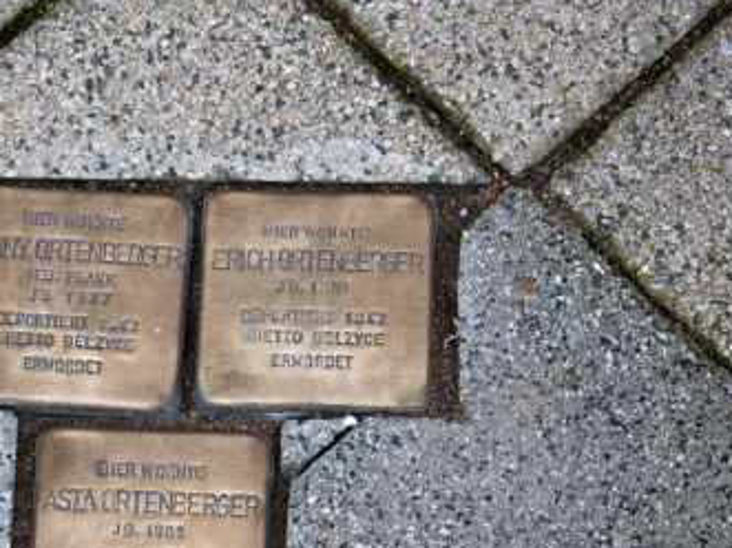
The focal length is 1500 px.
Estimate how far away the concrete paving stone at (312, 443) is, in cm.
62.8
